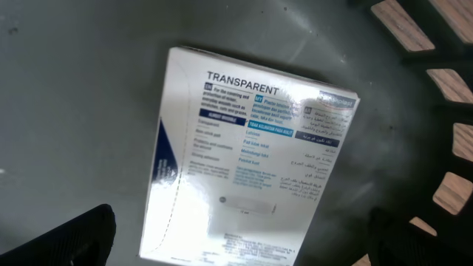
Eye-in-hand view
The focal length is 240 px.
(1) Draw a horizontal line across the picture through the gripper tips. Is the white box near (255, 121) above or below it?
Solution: Above.
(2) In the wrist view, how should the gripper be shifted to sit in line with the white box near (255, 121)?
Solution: 0.9 centimetres right, 3.0 centimetres up.
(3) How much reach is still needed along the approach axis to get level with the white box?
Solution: About 2.7 centimetres.
